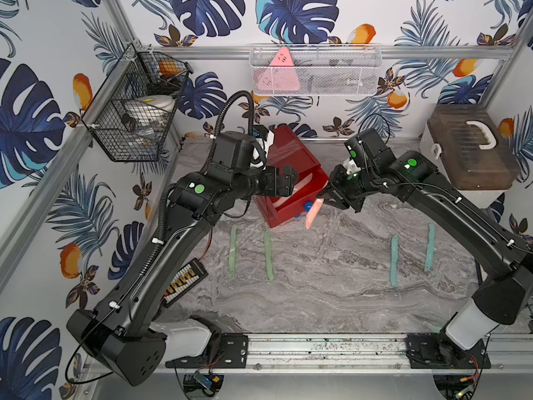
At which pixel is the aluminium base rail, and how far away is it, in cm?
(268, 353), 77.2 cm
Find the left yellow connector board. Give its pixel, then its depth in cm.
(201, 272), 87.6 cm
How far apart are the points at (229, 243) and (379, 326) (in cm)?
50.1
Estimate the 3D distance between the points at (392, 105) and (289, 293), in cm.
77.5
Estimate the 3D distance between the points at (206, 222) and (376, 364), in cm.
59.6
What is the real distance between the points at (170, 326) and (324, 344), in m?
0.408
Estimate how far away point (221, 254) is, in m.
0.927
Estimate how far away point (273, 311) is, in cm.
83.1
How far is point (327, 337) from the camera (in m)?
0.791
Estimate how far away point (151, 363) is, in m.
0.440
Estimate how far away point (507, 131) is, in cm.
99.5
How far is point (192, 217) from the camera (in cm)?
44.8
